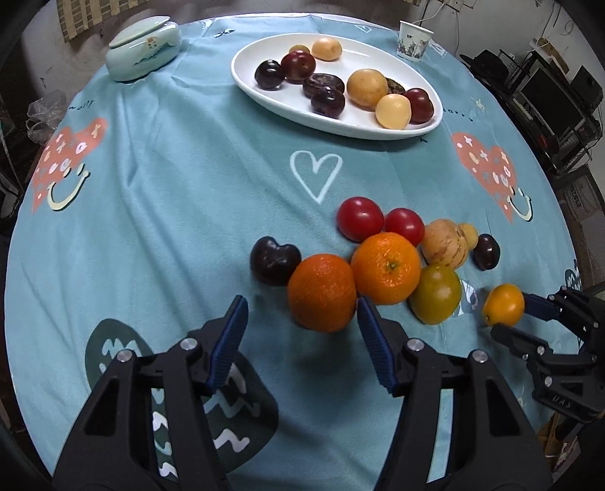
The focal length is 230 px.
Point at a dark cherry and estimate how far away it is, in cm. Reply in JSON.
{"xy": [274, 263], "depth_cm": 13.4}
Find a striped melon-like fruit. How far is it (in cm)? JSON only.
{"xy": [444, 244], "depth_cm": 14.1}
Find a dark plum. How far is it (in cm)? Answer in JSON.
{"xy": [328, 101], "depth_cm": 18.7}
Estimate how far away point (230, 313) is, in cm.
9.9
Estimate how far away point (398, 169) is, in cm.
19.5
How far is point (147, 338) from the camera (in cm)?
11.6
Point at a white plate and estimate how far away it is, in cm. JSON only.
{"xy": [263, 48], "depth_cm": 22.9}
